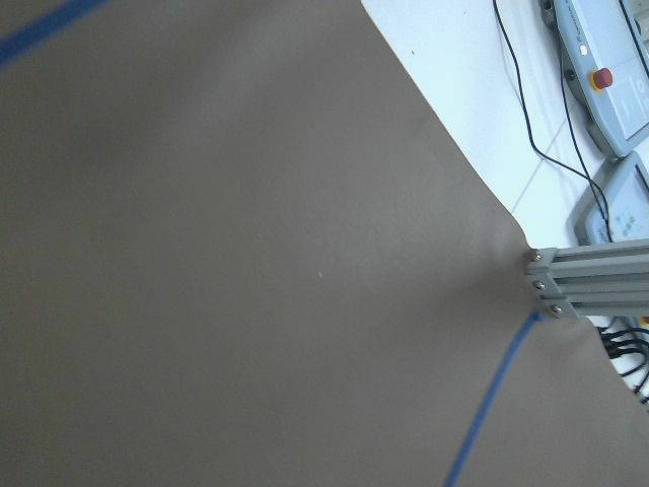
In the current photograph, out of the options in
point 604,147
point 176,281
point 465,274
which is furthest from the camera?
point 604,147

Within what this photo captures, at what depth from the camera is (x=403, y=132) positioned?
381mm

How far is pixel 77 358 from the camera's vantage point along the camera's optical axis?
0.787 ft

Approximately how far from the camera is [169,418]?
0.859 ft

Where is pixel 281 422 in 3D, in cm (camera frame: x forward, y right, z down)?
(30.9, -2.8, 11.6)

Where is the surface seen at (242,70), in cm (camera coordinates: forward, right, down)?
(31.0, -5.4, -11.5)

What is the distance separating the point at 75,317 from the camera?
0.794 feet

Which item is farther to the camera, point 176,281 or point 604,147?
point 604,147

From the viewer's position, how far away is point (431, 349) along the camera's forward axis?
0.35 metres

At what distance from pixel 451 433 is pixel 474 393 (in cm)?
3.4

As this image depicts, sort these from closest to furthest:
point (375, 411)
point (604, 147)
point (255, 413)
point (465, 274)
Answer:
point (255, 413), point (375, 411), point (465, 274), point (604, 147)

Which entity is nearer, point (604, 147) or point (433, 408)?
point (433, 408)

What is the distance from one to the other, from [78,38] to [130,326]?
0.16 meters

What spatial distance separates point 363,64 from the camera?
37.2 centimetres

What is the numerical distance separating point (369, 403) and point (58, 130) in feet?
0.84

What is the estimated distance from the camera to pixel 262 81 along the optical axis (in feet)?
1.04

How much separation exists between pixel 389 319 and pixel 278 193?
12.4cm

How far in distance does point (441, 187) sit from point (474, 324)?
113mm

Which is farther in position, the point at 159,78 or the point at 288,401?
the point at 288,401

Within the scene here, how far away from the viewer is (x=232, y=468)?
0.958 feet

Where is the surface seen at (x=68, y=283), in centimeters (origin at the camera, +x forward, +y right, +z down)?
(24.2, -13.2, 2.0)

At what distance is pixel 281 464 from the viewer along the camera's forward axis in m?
0.30

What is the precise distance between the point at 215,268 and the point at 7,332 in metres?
0.11
